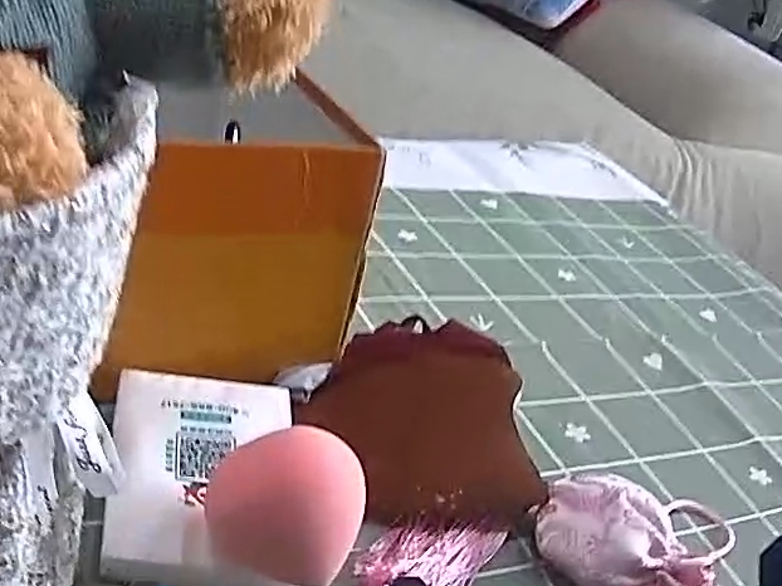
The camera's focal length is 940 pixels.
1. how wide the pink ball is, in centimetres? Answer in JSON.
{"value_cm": 5.0}
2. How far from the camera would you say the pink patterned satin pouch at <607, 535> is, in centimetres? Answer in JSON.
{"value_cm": 33.5}
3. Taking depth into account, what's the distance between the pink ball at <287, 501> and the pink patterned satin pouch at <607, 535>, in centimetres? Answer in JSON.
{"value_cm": 13.0}
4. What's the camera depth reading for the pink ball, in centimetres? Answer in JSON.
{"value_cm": 29.5}
